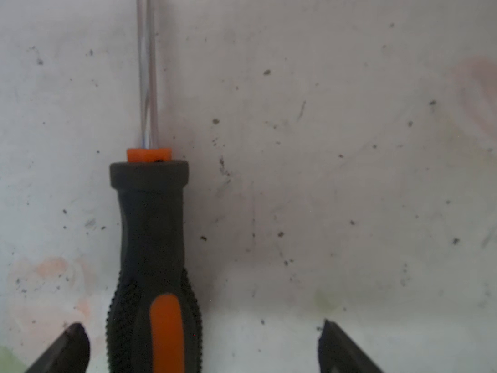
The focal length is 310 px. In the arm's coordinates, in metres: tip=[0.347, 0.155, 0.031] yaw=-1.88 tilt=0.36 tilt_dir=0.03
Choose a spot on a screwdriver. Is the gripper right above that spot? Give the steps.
Screwdriver: pixel (154, 318)
Going straight down, the gripper lands at: (199, 336)
Offset right in the picture ≈ -0.012 m
Offset up in the picture ≈ 0.010 m
Picture right, in the arm's axes = (cos(yaw), sin(yaw)) = (cos(-1.88), sin(-1.88)) = (-0.304, -0.953)
Picture up, in the arm's axes = (-sin(yaw), cos(yaw)) = (0.953, -0.304)
Move = offset right × picture right + offset up × picture up = -0.012 × (-0.304, -0.953) + 0.010 × (0.953, -0.304) = (0.013, 0.008) m
New position = tip + move = (0.347, 0.155) + (0.013, 0.008) = (0.360, 0.163) m
Distance to move = √(0.013² + 0.008²) = 0.015 m
Lined up (within 0.02 m)? 0.015 < 0.02, so yes
